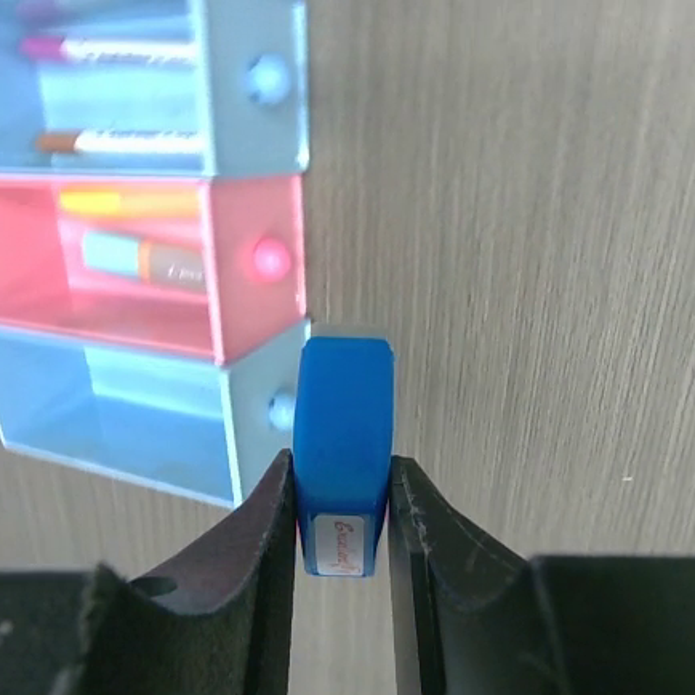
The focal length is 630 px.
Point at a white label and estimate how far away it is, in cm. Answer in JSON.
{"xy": [343, 542], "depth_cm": 13.6}
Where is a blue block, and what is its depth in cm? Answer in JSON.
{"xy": [343, 420], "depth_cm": 12.9}
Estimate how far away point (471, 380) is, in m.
0.305
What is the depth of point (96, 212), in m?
0.336
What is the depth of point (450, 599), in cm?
6.7
